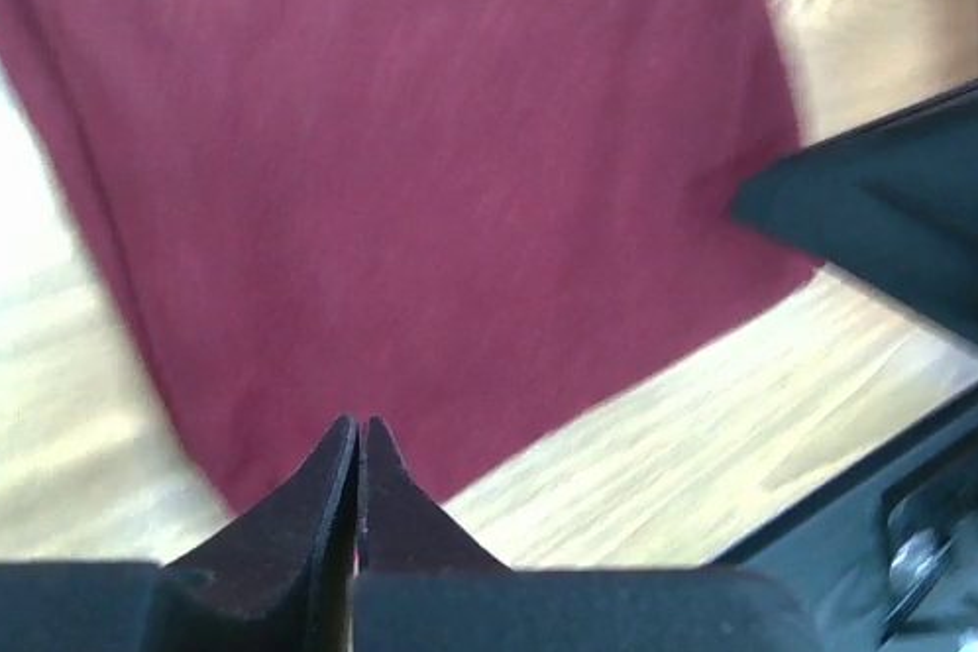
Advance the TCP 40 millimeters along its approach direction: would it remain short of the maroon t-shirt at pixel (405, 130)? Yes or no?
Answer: yes
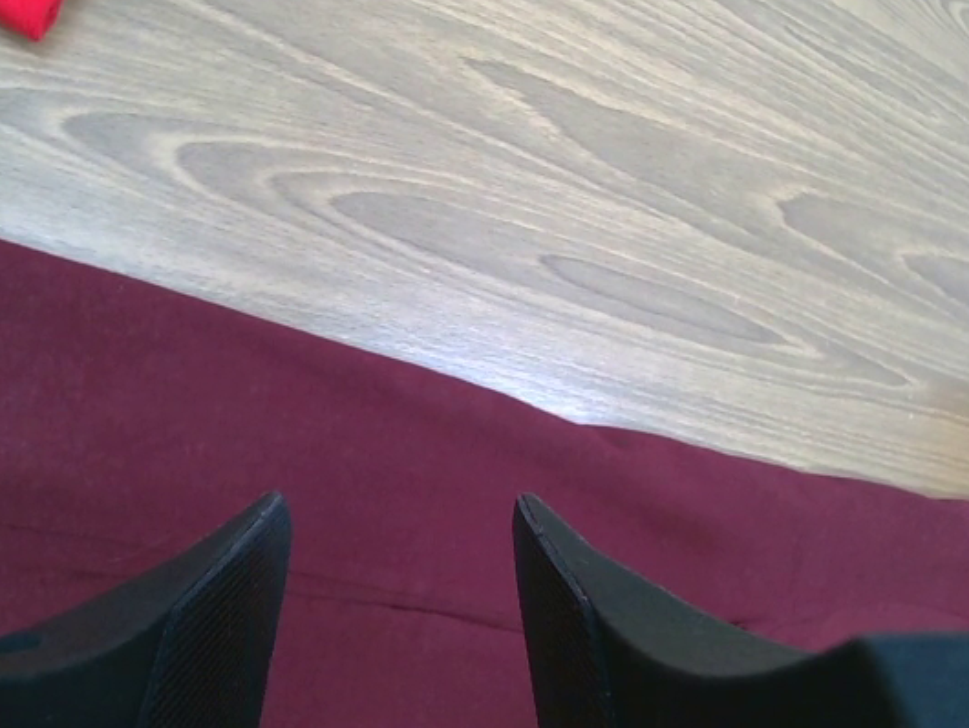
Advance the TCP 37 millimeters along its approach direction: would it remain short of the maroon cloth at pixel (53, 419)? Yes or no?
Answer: yes
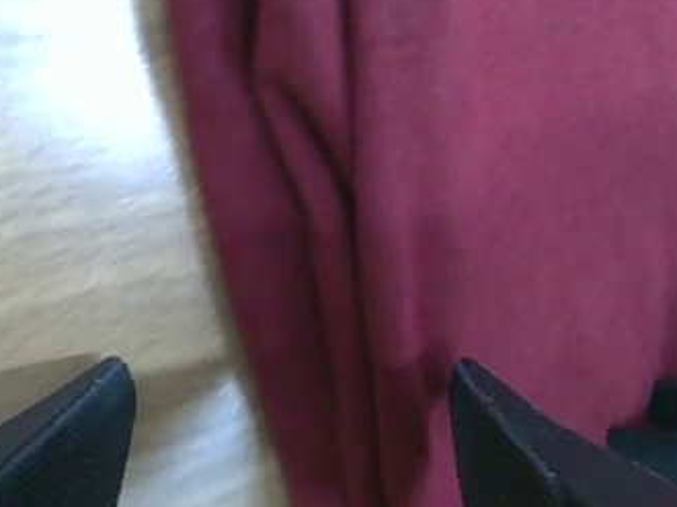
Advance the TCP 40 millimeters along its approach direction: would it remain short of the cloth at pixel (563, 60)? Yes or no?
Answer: yes
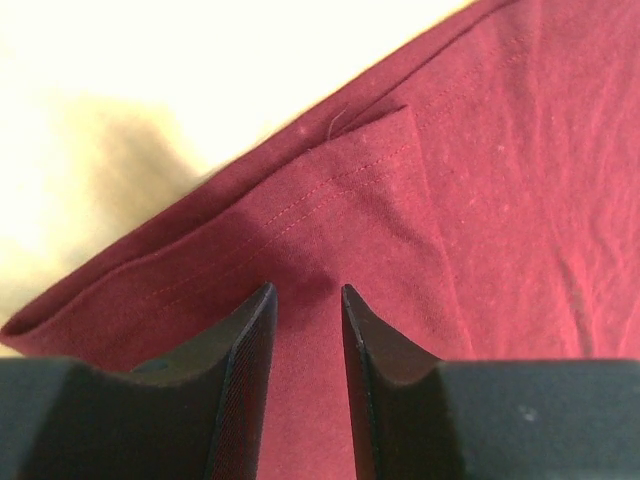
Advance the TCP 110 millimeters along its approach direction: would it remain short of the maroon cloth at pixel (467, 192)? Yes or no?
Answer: no
